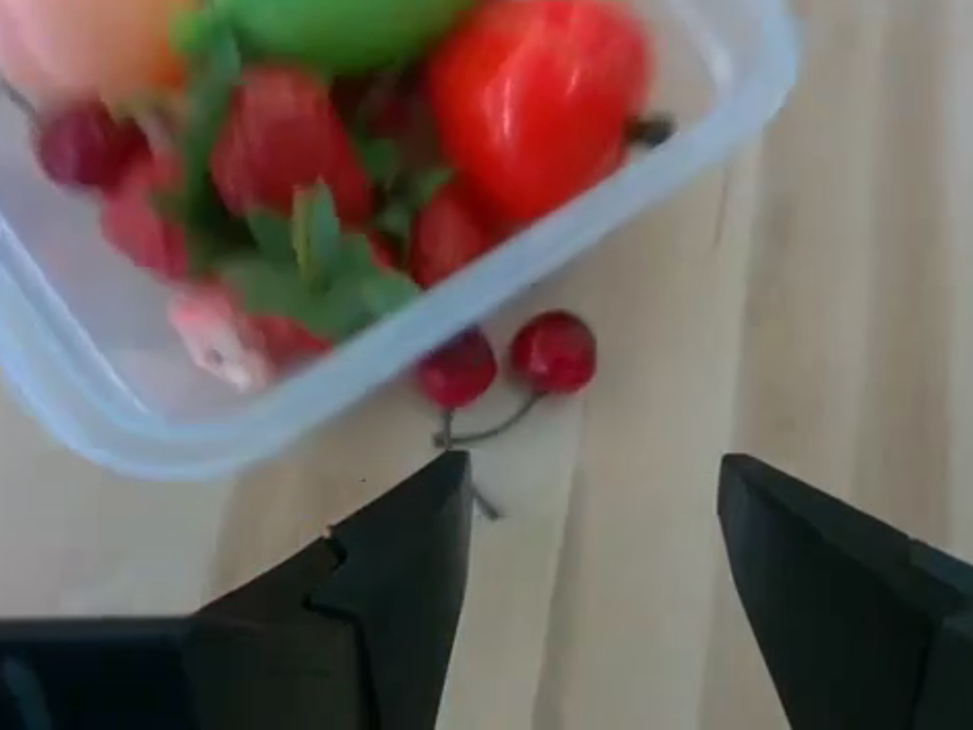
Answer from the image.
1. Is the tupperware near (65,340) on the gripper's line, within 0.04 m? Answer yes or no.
No.
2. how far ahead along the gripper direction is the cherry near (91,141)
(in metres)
About 0.074 m, forward only.
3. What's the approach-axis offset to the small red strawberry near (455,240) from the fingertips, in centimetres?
7.2 cm more.
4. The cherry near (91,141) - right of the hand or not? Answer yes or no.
No.
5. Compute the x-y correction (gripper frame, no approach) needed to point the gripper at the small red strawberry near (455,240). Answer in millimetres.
The gripper should go 31 mm to the left and 27 mm up.
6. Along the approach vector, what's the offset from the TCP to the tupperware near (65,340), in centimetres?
Estimated 1.4 cm.
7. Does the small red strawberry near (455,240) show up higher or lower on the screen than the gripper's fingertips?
The small red strawberry near (455,240) is higher in the picture.
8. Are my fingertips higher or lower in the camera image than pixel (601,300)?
In the camera image, the fingertips appear lower than pixel (601,300).
